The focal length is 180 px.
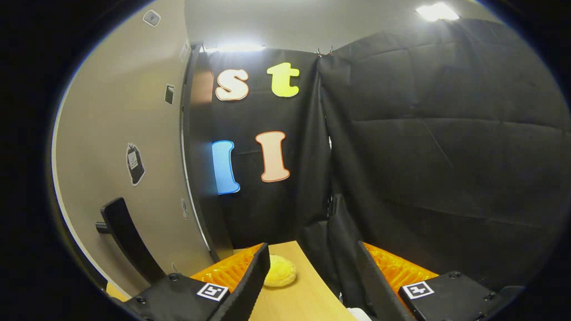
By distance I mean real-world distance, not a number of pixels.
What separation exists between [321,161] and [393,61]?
72.2 centimetres

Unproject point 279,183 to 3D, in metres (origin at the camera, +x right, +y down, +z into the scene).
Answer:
(-0.036, 0.153, 1.044)

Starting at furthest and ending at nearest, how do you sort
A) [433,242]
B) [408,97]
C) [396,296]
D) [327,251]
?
[327,251] > [408,97] > [433,242] > [396,296]

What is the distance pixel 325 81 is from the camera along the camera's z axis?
992mm

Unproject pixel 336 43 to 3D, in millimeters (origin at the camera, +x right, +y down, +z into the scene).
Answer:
(364, -1110, 1130)

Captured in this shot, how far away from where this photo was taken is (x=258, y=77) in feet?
3.22

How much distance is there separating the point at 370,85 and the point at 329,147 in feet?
1.51

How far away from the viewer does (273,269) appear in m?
0.55

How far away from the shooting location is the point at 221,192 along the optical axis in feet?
2.95

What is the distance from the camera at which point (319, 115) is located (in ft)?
3.39

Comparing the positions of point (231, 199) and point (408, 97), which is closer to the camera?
point (408, 97)

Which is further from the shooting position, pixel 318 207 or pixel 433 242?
pixel 318 207

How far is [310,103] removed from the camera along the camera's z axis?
3.508 feet

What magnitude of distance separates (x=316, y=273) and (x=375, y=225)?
36.6 centimetres

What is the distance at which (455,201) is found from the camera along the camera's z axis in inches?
14.17

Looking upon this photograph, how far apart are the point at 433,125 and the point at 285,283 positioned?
0.86 m

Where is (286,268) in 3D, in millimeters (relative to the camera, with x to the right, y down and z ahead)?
(-11, 466, 568)

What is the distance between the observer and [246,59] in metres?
0.95

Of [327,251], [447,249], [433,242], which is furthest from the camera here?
[327,251]

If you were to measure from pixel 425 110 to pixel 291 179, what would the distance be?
32.36 inches

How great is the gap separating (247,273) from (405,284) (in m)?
0.10

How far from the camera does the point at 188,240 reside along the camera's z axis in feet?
0.95

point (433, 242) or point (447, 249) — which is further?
point (433, 242)
